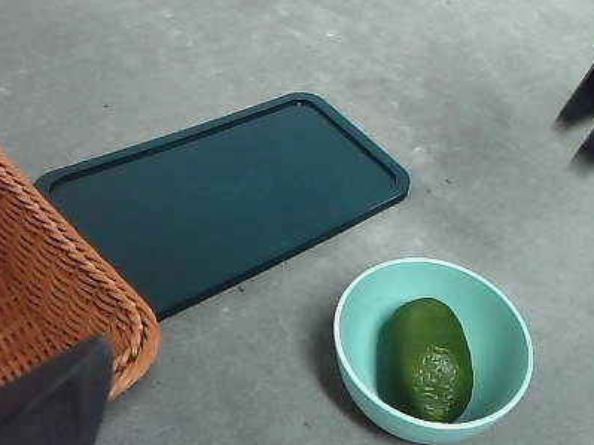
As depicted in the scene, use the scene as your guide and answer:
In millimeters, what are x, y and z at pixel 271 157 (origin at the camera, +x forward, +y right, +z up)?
(583, -22, 56)

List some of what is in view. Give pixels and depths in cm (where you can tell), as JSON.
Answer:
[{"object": "grey table", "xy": [474, 52], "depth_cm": 74.6}, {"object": "teal bowl", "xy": [361, 363]}]

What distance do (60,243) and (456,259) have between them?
283mm

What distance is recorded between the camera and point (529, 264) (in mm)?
525

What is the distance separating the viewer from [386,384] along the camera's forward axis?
422 millimetres

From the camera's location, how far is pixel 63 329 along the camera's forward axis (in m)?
0.427

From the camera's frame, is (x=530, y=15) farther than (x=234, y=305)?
Yes

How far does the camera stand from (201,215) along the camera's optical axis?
0.527 meters

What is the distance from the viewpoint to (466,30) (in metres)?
0.781

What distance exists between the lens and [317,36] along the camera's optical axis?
73.9cm

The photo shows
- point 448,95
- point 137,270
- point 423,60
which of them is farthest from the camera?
point 423,60

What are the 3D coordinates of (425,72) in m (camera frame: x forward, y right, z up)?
(0.708, 0.137, 0.161)

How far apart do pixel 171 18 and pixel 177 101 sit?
151 millimetres

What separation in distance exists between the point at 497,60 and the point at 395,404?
47.3cm

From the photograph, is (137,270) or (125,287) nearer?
(125,287)

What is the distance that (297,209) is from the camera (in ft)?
1.775

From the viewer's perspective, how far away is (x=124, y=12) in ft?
2.401

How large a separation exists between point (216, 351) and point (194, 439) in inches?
2.35
